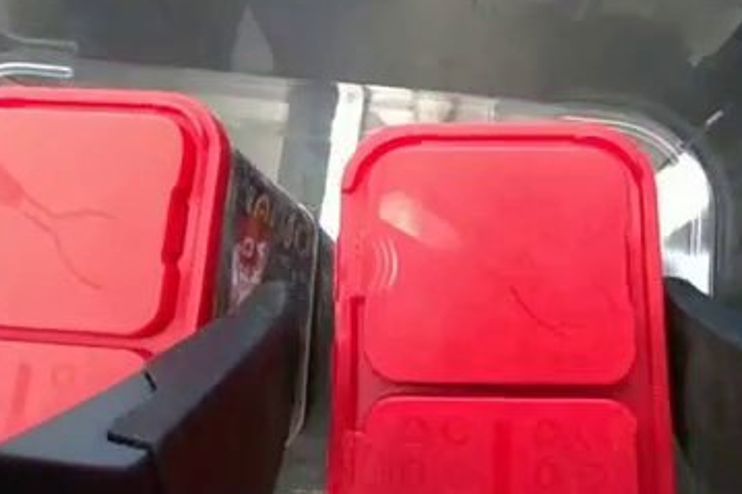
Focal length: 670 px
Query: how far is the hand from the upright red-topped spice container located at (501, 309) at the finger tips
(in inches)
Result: 0.6
